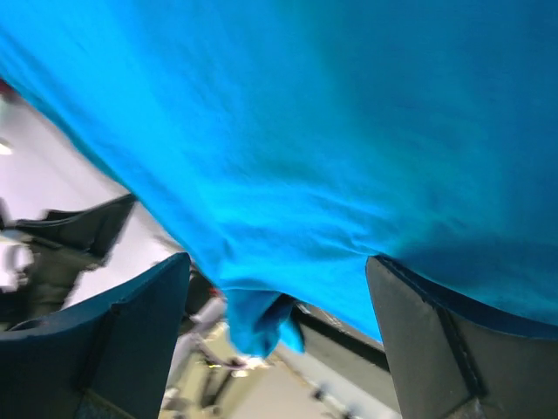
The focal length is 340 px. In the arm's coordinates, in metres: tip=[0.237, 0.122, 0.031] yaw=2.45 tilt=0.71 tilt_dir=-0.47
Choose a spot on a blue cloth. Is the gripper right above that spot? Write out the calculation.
Blue cloth: at (301, 139)
Going straight down, the gripper lands at: (310, 222)
Gap right in the image: about -0.009 m
Gap up in the image: about 0.048 m
Image right, in the arm's axes = (cos(yaw), sin(yaw)) = (cos(2.45), sin(2.45)) = (-0.770, 0.638)
Image up, in the arm's axes = (-sin(yaw), cos(yaw)) = (-0.638, -0.770)
Move = gap right * image right + gap up * image up = -0.009 * (-0.770, 0.638) + 0.048 * (-0.638, -0.770) = (-0.024, -0.043) m
Goal = tip + move = (0.237, 0.122) + (-0.024, -0.043) = (0.213, 0.079) m
Distance to move = sqrt((-0.024)^2 + (-0.043)^2) = 0.049 m
Lined up (within 0.02 m)? 0.049 >= 0.02, so no
